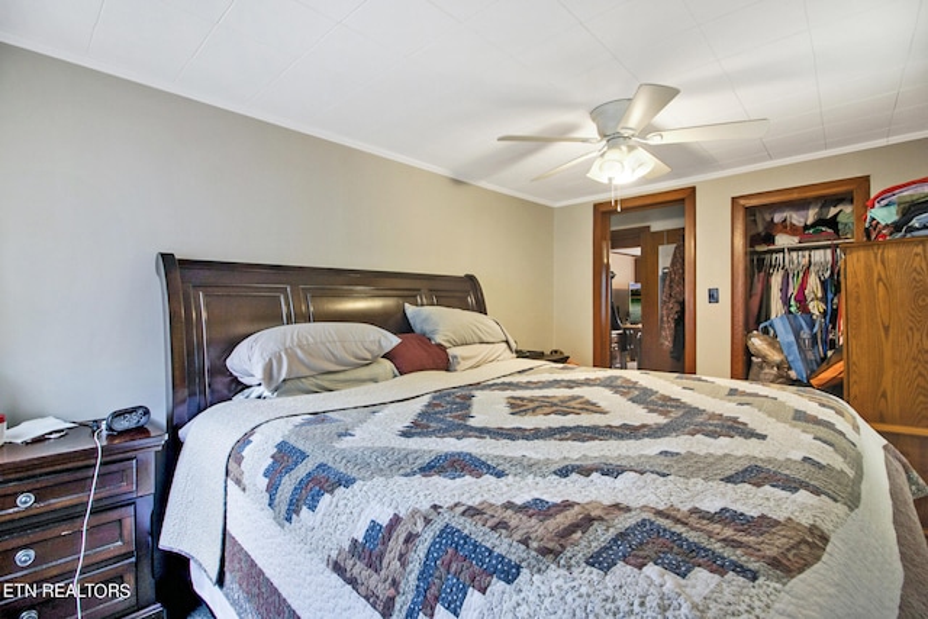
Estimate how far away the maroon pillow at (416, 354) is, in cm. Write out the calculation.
Opposite edges: (383, 356), (447, 351)
Actual span ≈ 36.7 cm
Apparent span = √((447 - 383)² + (356 - 351)²) = 64 px
Focal length ≈ 430 px
Distance = focal length · actual span / apparent span = 430 · 36.7 / 64 = 246.6 cm
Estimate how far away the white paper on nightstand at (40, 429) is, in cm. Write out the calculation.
Opposite edges: (4, 440), (76, 424)
Actual span ≈ 27.7 cm
Apparent span = √((76 - 4)² + (440 - 424)²) = 74 px
Distance = focal length · actual span / apparent span = 430 · 27.7 / 74 = 161.0 cm
